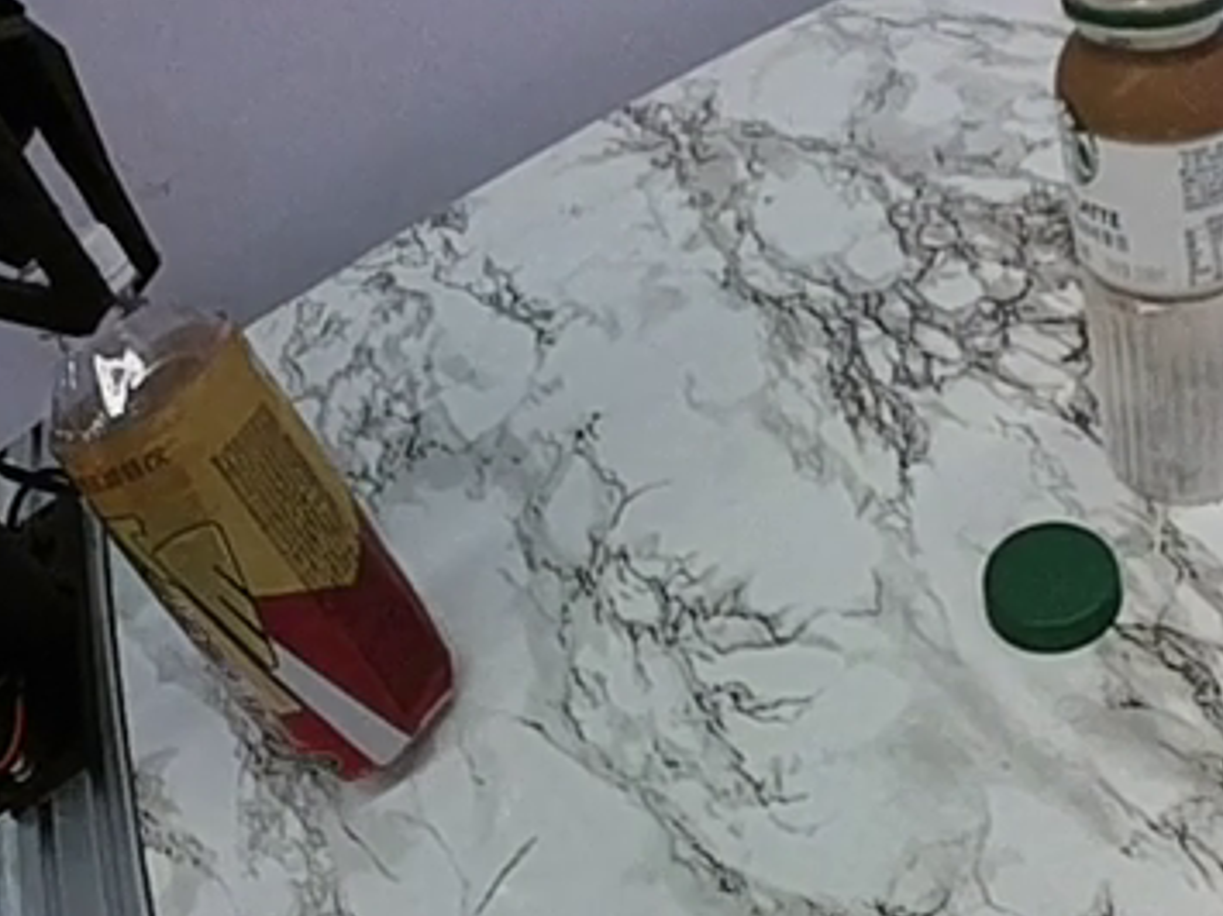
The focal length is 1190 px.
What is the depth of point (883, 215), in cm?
48.0
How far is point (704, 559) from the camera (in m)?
0.389
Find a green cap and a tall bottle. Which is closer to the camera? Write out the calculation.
Green cap: at (1052, 590), depth ≈ 32.2 cm
Tall bottle: at (1159, 87), depth ≈ 23.6 cm
Comparison: 23.6 < 32.2
Closer to the camera: tall bottle
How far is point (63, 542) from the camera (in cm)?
54.1
